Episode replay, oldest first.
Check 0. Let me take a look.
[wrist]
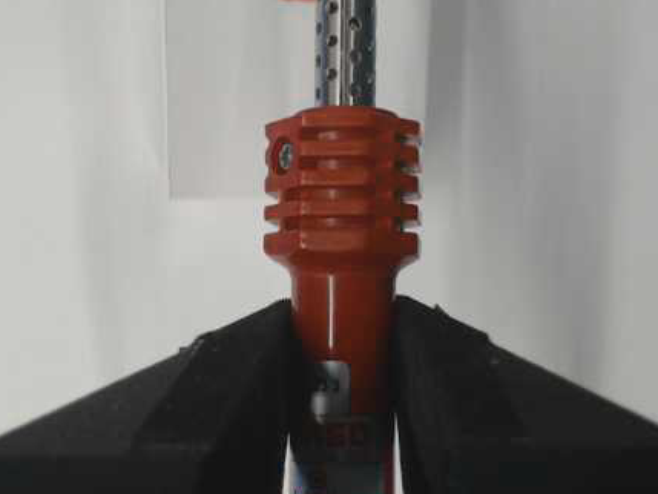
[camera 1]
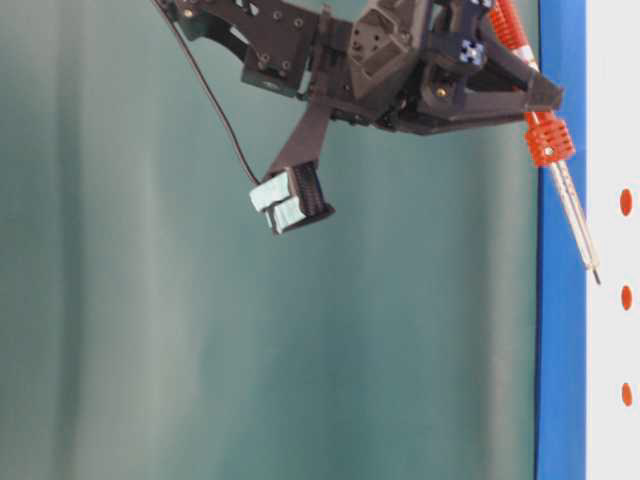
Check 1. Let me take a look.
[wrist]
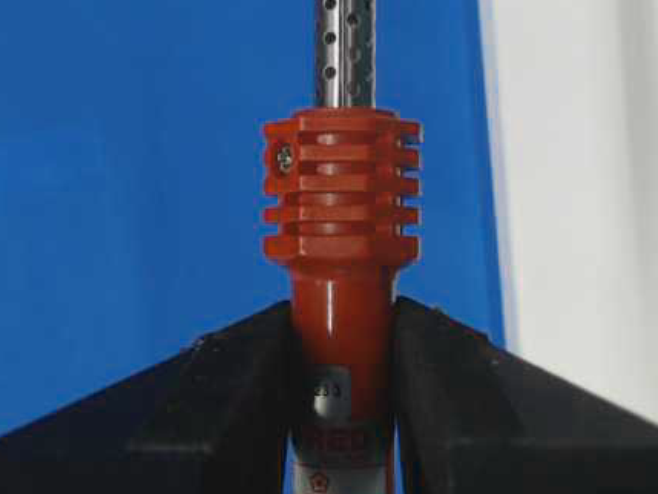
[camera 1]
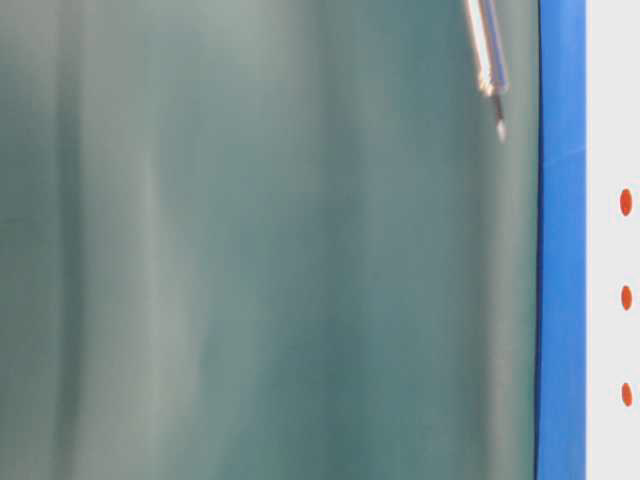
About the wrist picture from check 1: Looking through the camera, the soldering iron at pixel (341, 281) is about fourteen centimetres away.
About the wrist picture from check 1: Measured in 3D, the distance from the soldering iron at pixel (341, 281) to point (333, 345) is one centimetre.
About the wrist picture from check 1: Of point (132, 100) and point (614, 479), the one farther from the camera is point (132, 100).
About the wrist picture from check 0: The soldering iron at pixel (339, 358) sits fourteen centimetres from the camera.
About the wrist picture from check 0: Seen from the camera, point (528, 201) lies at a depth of twenty-five centimetres.
